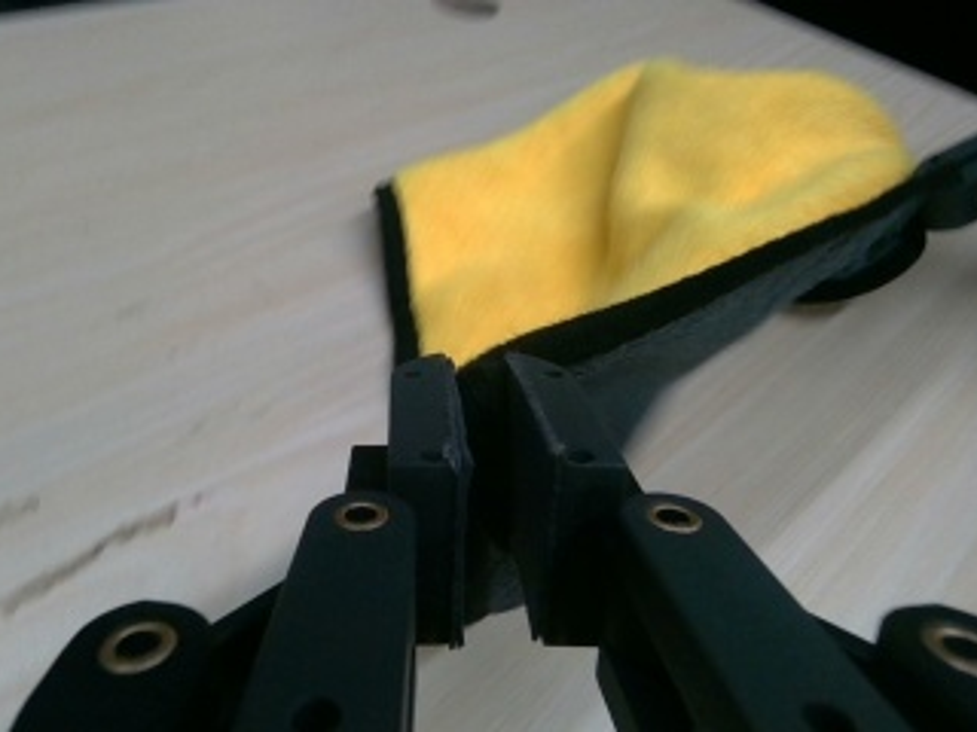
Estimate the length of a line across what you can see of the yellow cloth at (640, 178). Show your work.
True span ≈ 20.2 cm
Edge pixels: (410, 274), (858, 89)
Span in pixels = √((858 - 410)² + (274 - 89)²) = 485 px
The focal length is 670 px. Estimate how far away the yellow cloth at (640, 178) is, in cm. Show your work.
Depth = focal length · true span / span in pixels = 670 · 20.2 / 485 = 27.9 cm
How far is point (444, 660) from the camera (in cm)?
17.0
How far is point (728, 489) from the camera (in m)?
0.22
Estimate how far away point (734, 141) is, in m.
0.26
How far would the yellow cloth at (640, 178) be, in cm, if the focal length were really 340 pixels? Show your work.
Depth = focal length · true span / span in pixels = 340 · 20.2 / 485 = 14.2 cm
